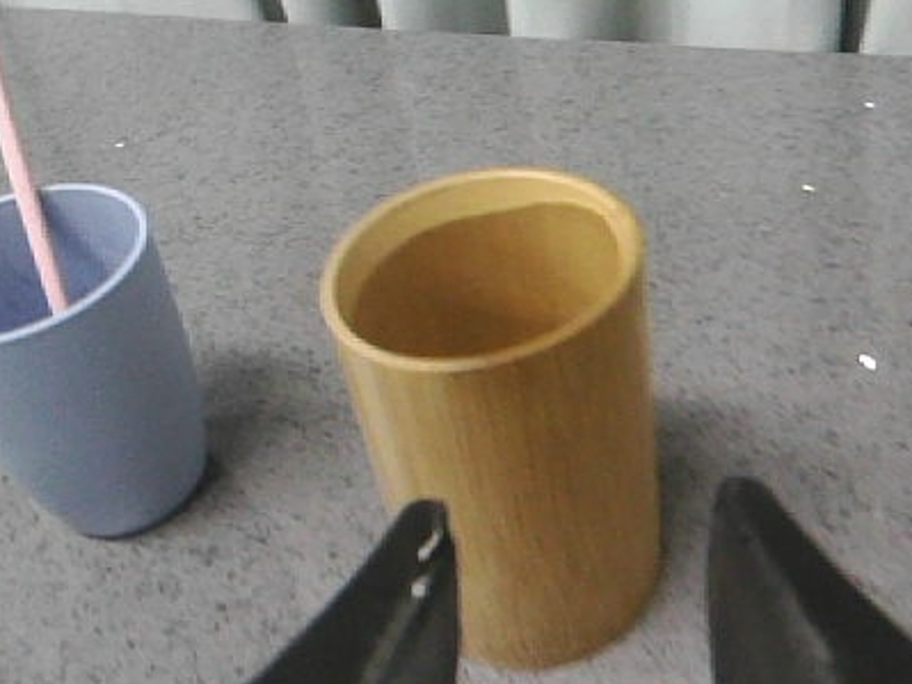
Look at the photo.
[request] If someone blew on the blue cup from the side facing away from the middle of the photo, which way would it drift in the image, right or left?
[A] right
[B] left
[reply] A
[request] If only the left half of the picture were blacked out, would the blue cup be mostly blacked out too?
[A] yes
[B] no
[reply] A
